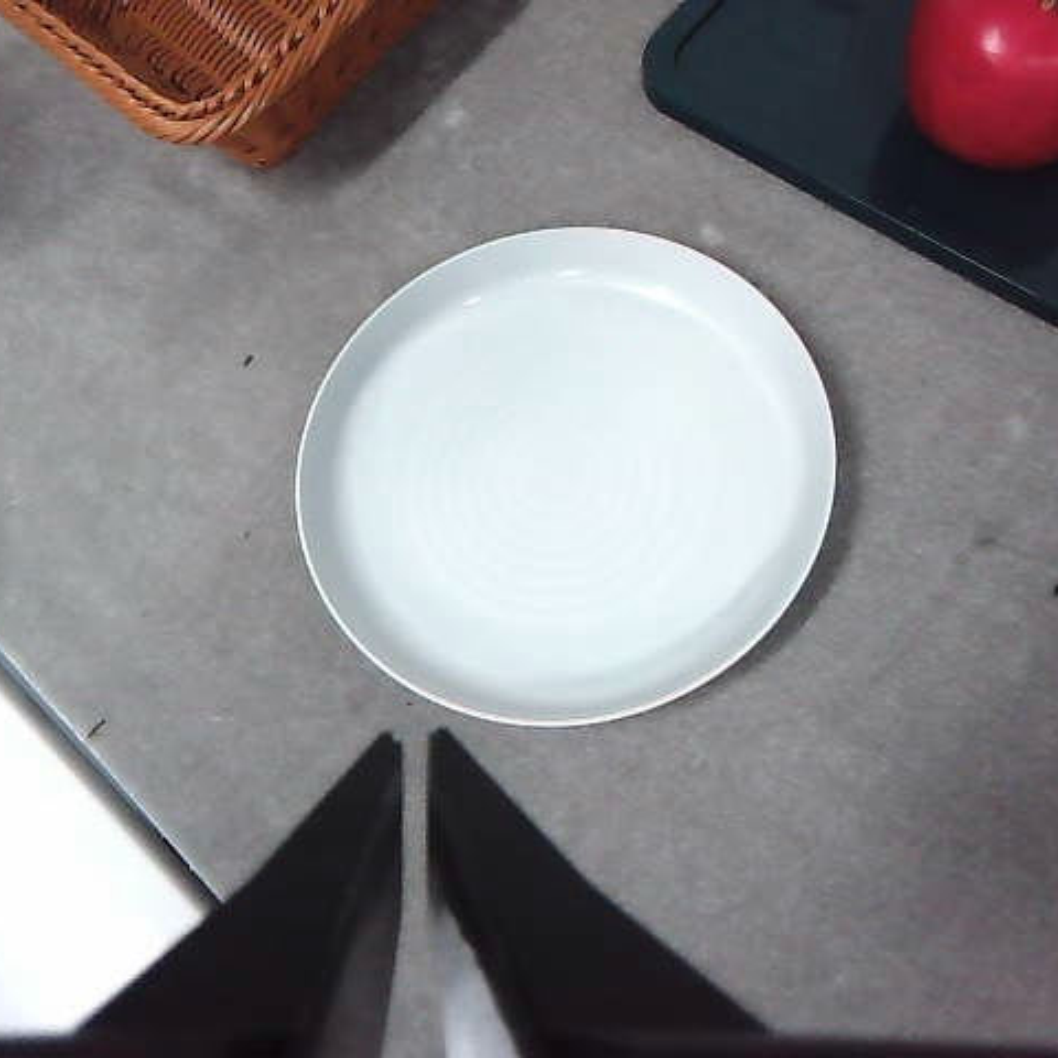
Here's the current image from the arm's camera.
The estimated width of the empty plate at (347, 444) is 18.5cm.
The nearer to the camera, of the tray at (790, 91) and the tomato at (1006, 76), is the tomato.
